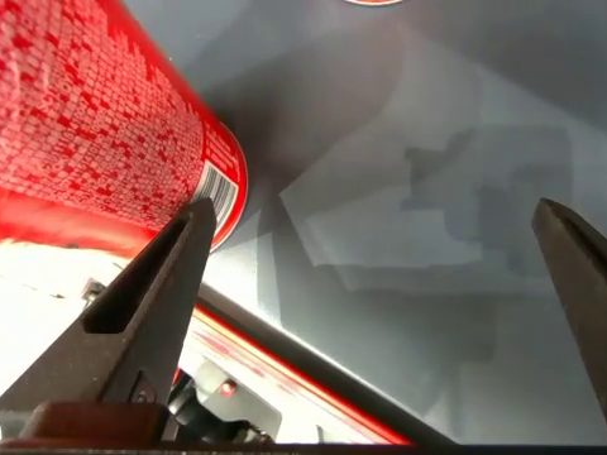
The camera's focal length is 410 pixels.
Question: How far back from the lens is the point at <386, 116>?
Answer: 16.9 cm

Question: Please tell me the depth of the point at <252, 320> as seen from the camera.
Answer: 16.4 cm

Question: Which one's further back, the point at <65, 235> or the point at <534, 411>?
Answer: the point at <534, 411>

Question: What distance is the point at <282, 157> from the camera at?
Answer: 17.1 cm

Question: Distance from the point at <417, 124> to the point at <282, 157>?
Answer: 5.7 cm

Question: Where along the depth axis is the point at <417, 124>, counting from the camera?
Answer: 16.7 cm

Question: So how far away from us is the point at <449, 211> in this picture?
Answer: 16.0 cm

